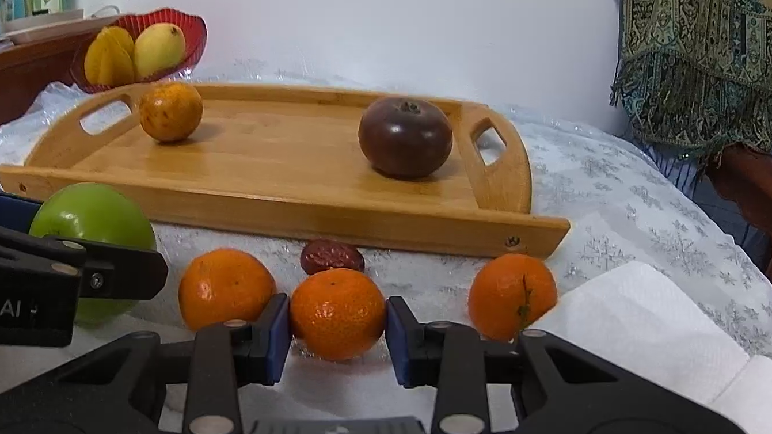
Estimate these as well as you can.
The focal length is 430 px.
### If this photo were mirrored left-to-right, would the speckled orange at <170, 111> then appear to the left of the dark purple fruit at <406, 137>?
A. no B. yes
A

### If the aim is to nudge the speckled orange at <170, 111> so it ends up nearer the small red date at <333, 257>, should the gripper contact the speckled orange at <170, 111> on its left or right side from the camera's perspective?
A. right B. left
B

